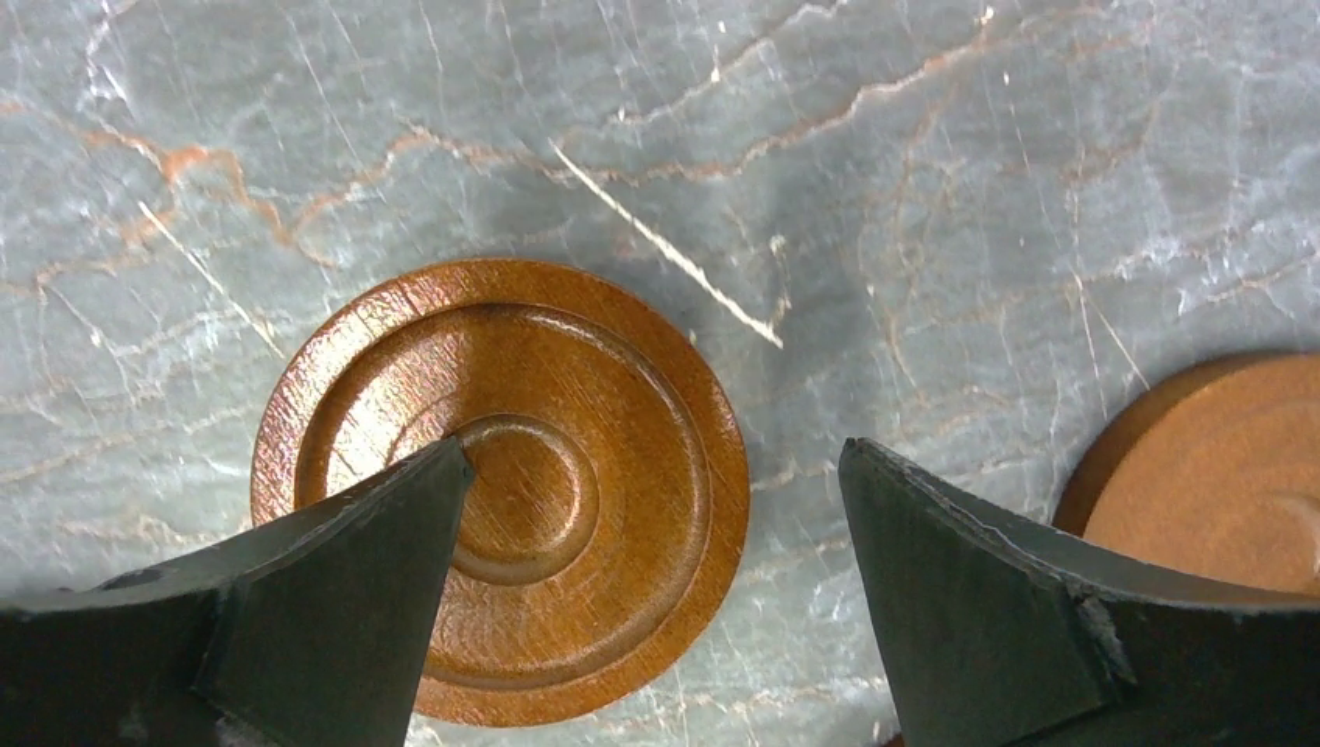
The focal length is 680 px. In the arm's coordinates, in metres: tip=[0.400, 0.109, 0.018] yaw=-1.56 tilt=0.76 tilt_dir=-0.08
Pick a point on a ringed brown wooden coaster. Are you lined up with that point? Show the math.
Ringed brown wooden coaster: pixel (607, 405)
Where the gripper would land if it went straight down: (648, 448)
Gap right in the picture ≈ -0.010 m
Gap up in the picture ≈ 0.010 m
Picture right, in the arm's axes = (cos(yaw), sin(yaw)) = (cos(-1.56), sin(-1.56)) = (0.011, -1.000)
Picture up, in the arm's axes = (-sin(yaw), cos(yaw)) = (1.000, 0.011)
Move = gap right × picture right + gap up × picture up = -0.010 × (0.011, -1.000) + 0.010 × (1.000, 0.011) = (0.010, 0.010) m
Target = tip + move = (0.400, 0.109) + (0.010, 0.010) = (0.410, 0.119) m
Distance to move = √(0.010² + 0.010²) = 0.014 m
Lined up (within 0.02 m)? 0.014 < 0.02, so yes
